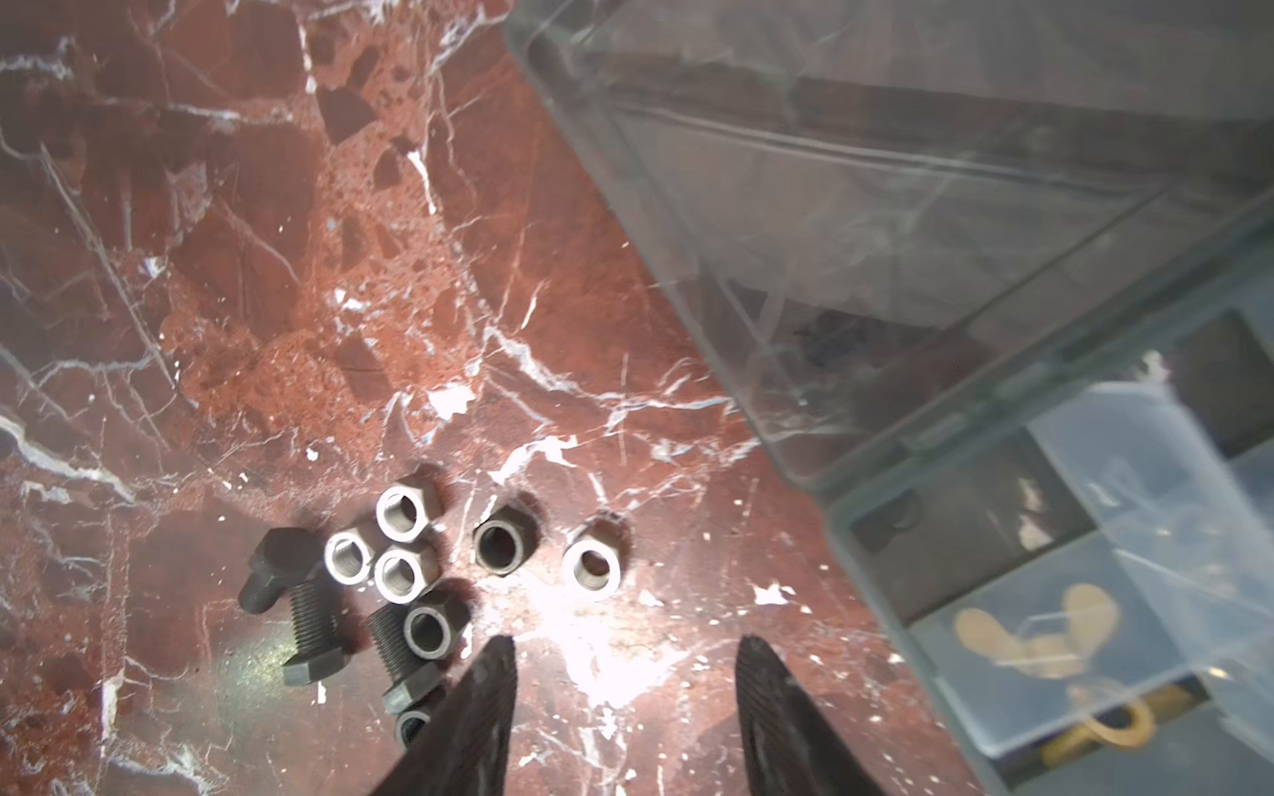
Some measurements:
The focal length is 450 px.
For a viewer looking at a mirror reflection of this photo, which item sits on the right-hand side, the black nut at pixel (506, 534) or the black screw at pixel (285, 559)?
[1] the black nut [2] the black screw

[2] the black screw

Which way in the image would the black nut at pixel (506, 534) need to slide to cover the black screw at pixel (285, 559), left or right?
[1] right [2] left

[2] left

